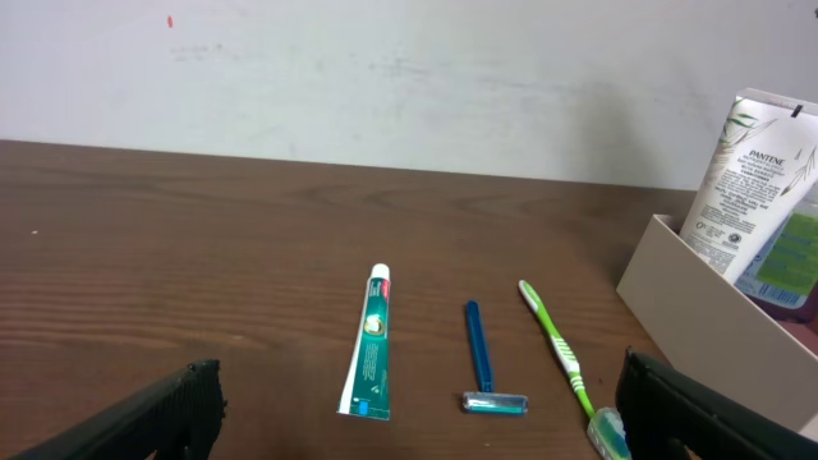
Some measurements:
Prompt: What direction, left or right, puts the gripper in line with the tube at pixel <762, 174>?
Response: right

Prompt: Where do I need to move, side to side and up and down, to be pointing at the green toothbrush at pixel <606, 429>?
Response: right by 12.5 cm and down by 15.9 cm

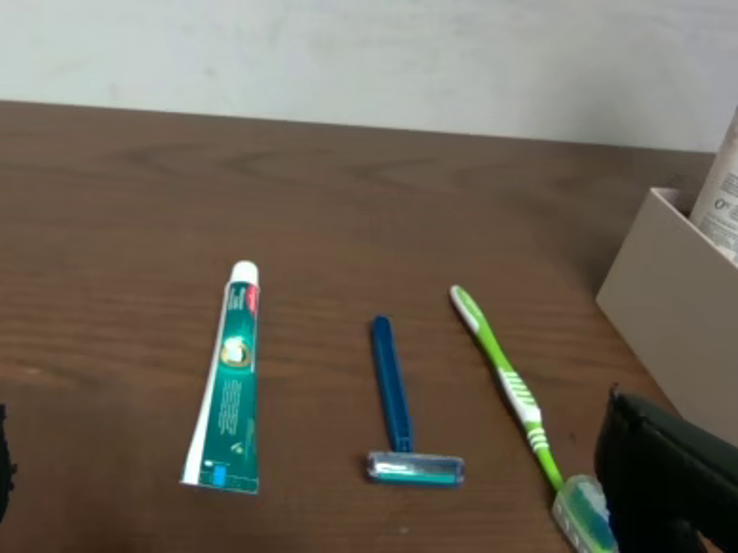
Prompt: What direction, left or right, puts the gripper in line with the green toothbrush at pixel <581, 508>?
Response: right

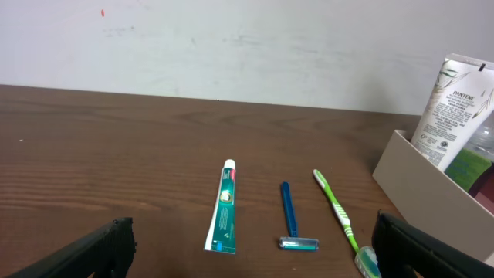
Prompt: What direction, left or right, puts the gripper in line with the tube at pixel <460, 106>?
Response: right

